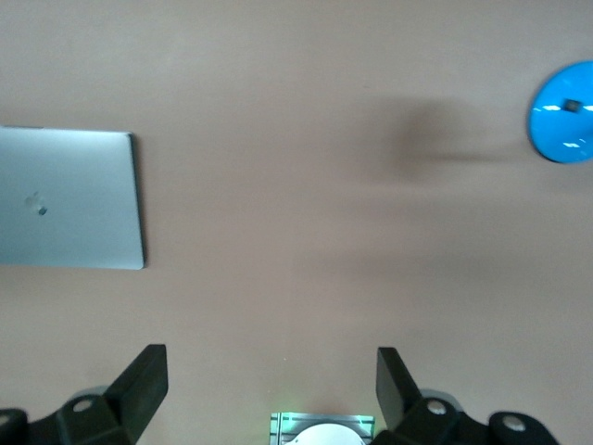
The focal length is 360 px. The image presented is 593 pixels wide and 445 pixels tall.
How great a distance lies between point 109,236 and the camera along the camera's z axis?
549 mm

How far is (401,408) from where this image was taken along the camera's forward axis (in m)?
0.114

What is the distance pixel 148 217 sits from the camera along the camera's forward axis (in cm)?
54.8

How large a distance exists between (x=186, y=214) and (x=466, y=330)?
50.9 cm

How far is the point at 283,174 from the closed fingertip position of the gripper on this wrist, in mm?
392

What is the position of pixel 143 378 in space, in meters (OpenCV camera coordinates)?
(-0.055, 0.055, 0.127)

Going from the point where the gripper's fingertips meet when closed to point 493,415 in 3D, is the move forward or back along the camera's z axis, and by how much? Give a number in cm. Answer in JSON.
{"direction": "back", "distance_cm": 6.3}

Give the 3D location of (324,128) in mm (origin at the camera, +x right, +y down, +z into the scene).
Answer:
(37, -137, 513)

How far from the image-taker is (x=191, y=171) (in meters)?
0.528

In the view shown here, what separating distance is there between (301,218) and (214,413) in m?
0.414

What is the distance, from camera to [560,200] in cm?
55.1

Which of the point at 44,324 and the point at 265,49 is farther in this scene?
the point at 44,324

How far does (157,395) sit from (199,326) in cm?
49.1

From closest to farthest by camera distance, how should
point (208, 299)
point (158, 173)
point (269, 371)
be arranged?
point (158, 173) → point (208, 299) → point (269, 371)

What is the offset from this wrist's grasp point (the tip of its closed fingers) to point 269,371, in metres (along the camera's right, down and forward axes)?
(-0.042, 0.203, 0.474)

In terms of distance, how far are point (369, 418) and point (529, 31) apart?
2.236 ft

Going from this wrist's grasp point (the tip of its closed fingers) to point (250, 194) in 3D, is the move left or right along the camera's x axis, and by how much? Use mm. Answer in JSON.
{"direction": "left", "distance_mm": 62}

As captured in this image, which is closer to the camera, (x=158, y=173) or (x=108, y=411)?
(x=108, y=411)

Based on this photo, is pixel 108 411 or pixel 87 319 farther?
pixel 87 319

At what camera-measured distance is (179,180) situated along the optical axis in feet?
1.745

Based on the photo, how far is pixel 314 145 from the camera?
520mm

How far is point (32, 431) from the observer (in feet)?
0.331

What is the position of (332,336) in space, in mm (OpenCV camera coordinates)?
(58, 195, 618)

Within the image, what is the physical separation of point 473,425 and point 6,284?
2.332 ft

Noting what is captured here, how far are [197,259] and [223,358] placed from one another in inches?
7.53

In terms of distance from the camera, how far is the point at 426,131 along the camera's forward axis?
0.516 m

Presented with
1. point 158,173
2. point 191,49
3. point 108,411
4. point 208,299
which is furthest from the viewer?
point 208,299
